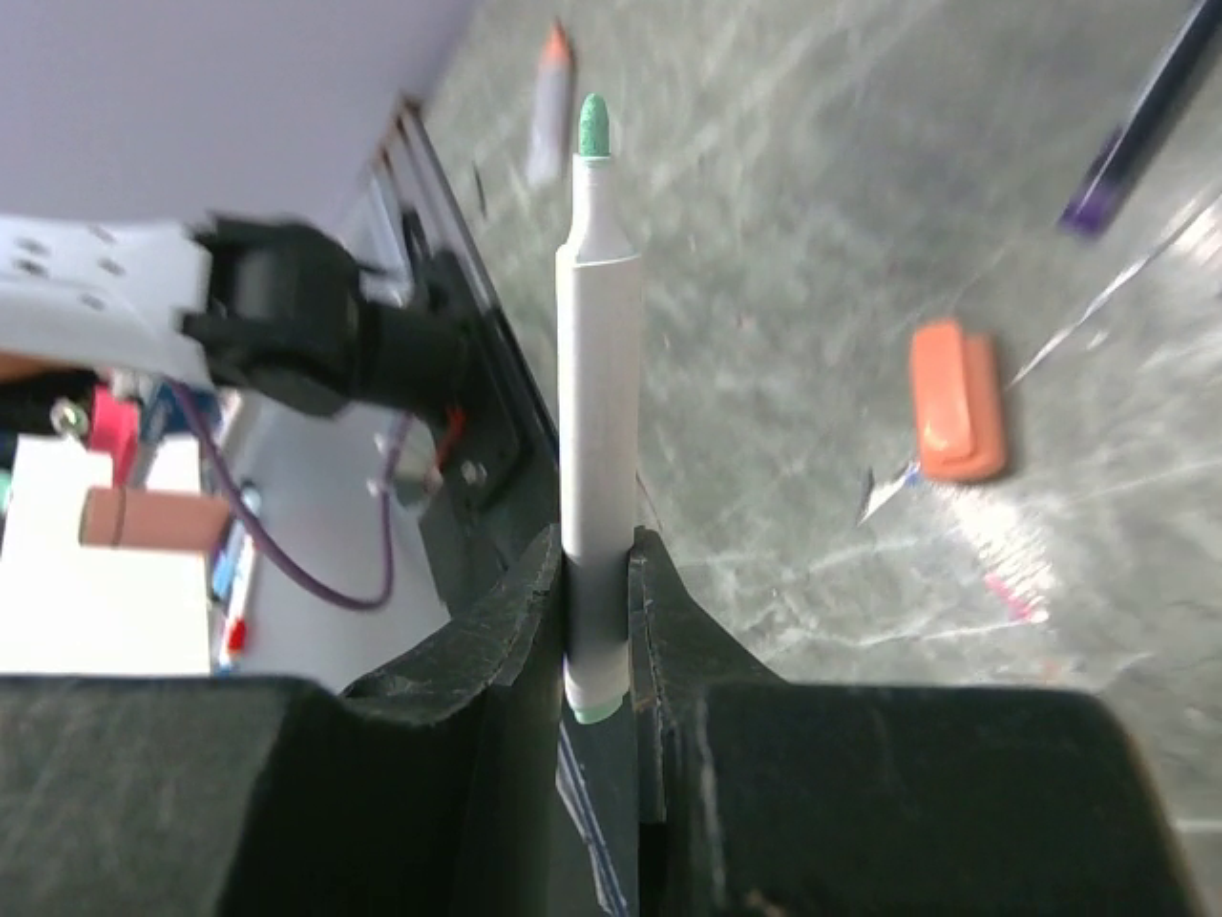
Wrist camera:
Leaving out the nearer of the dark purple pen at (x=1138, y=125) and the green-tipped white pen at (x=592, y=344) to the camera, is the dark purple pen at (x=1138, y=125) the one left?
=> yes
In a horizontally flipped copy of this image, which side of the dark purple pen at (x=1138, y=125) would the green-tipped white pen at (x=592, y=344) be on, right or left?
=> right
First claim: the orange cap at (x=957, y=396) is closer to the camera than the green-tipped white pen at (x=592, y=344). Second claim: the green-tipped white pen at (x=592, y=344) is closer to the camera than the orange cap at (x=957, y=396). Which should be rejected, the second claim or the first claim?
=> the first claim
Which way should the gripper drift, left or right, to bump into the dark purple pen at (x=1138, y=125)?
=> right
